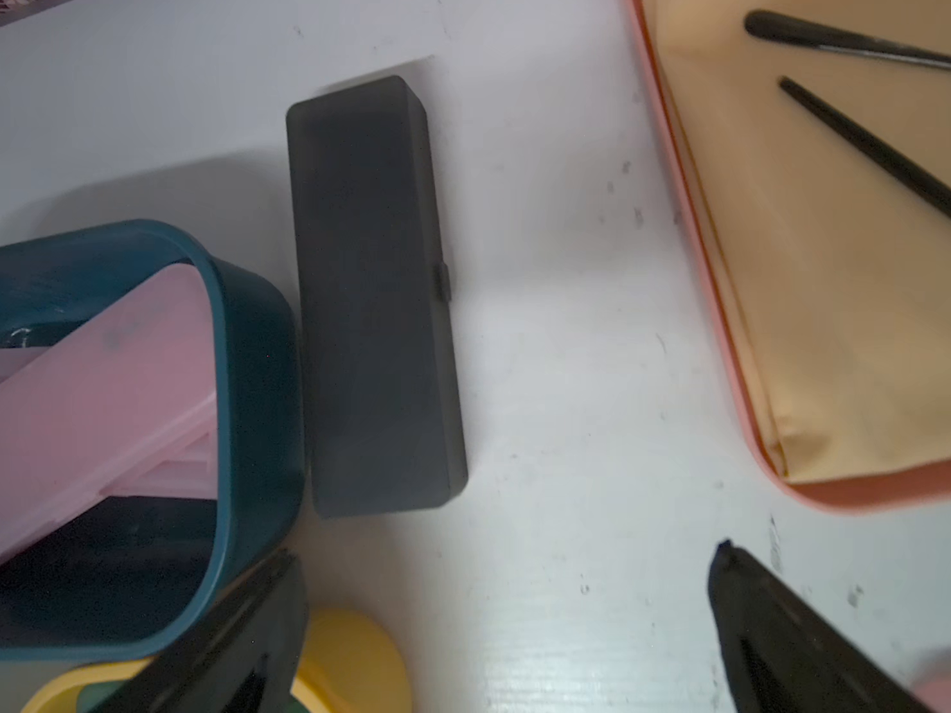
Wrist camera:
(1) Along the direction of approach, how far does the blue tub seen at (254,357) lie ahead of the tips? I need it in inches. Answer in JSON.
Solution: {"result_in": 3.7}
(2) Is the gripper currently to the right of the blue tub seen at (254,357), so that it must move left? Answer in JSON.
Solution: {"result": true}
